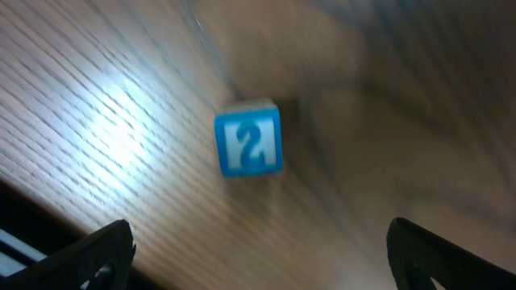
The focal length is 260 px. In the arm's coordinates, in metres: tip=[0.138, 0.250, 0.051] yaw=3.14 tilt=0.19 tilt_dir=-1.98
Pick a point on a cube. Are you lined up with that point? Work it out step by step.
Cube: pixel (246, 125)
Where the gripper would land: (247, 173)
Gap right in the image ≈ -0.002 m
Gap up in the image ≈ 0.035 m
Image right, in the arm's axes = (cos(yaw), sin(yaw)) = (cos(3.14), sin(3.14)) = (-1.000, 0.002)
Image up, in the arm's axes = (-sin(yaw), cos(yaw)) = (-0.002, -1.000)
Move = gap right · image right + gap up · image up = -0.002 · (-1.000, 0.002) + 0.035 · (-0.002, -1.000) = (0.002, -0.035) m
New position = tip + move = (0.138, 0.250) + (0.002, -0.035) = (0.140, 0.215) m
Distance to move = √(0.002² + (-0.035)²) = 0.035 m
Lined up (within 0.02 m)? 0.035 ≥ 0.02, so no
